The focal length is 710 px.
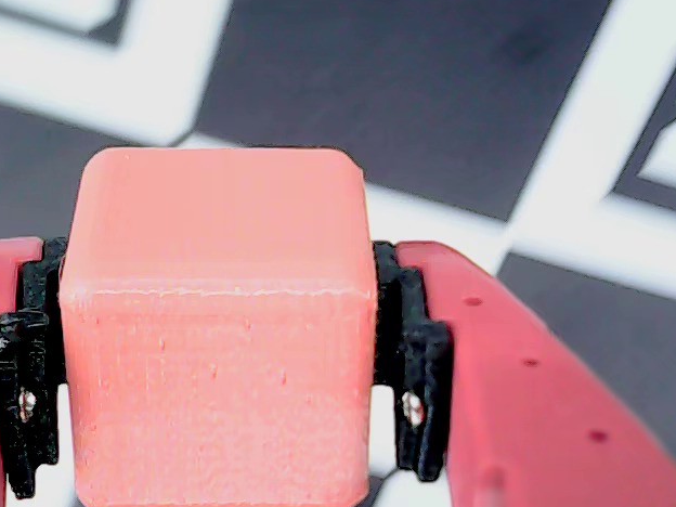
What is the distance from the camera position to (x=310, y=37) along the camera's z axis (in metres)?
0.124

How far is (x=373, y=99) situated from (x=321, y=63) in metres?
0.011

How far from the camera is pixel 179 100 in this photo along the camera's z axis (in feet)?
0.427

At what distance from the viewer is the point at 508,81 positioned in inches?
5.00

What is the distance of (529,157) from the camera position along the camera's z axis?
0.438 feet

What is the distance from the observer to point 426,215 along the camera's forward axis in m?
0.139

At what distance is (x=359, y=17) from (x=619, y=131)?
54mm

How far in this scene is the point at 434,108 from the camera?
12.8cm

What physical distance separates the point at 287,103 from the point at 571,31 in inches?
2.08

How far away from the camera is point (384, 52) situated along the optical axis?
0.409 ft

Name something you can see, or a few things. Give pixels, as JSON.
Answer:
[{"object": "orange cube", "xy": [215, 265]}]

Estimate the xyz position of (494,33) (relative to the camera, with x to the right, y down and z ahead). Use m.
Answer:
(0.028, -0.039, 0.123)

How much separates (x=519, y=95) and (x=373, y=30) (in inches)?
1.16

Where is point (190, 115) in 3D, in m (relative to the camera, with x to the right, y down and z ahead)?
(-0.027, -0.026, 0.132)

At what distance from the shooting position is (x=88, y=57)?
5.02 inches
